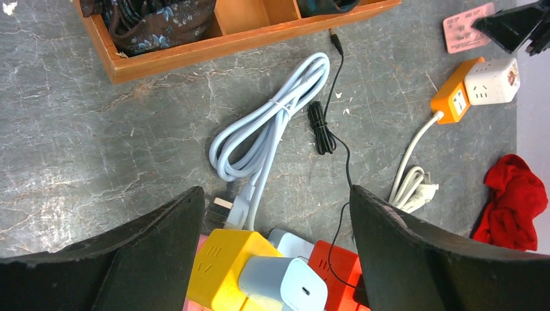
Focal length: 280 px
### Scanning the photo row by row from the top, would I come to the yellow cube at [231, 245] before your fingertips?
No.

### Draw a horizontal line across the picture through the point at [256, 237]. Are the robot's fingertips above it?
Yes.

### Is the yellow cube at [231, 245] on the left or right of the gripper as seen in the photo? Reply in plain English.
The yellow cube at [231, 245]? left.

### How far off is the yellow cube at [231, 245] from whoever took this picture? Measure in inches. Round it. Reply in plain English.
The depth is 8 inches.

